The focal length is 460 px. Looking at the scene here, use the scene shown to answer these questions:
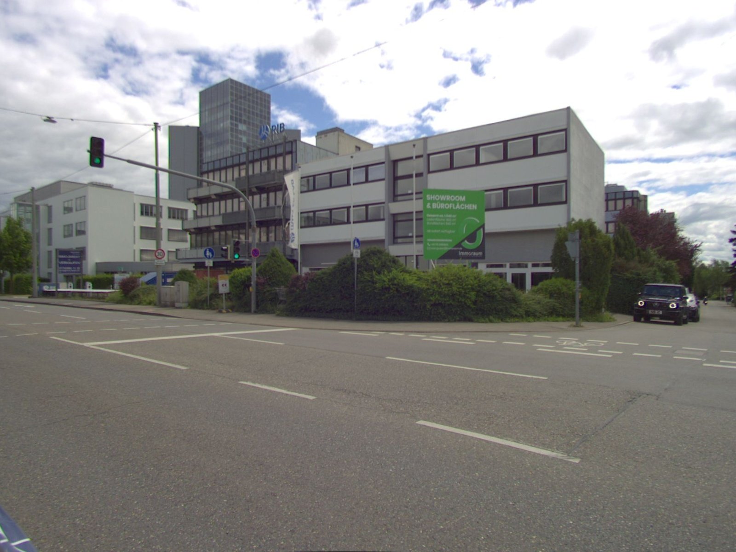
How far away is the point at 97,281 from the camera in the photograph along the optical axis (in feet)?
189

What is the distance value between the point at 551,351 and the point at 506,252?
25.9 metres

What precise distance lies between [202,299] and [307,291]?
803 cm

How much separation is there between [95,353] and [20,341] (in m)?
3.99

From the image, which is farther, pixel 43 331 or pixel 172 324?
pixel 172 324

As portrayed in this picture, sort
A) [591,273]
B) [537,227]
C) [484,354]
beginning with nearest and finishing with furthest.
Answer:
[484,354], [591,273], [537,227]

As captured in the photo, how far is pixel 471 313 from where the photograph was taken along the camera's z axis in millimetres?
17171

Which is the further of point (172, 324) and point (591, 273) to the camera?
point (591, 273)

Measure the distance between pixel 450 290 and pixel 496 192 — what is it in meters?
20.5

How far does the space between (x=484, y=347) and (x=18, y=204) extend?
280 feet

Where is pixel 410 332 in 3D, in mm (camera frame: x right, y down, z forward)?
(1341, 1757, 14687)

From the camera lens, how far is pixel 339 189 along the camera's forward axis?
43.8 m

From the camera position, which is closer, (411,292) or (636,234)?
(411,292)

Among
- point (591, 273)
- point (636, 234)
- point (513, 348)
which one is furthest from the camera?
point (636, 234)

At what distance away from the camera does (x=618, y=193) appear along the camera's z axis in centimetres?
8002

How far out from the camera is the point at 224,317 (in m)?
20.7

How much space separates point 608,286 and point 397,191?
23.3 meters

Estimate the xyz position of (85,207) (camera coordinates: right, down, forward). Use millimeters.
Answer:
(-41338, -9696, 65329)

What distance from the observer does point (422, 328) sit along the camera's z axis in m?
15.9

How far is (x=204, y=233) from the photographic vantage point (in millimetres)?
56002

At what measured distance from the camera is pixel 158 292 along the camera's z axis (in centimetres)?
2934

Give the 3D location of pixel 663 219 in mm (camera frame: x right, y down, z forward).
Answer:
(25456, -4737, 40946)

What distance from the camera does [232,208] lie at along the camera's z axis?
5285 cm
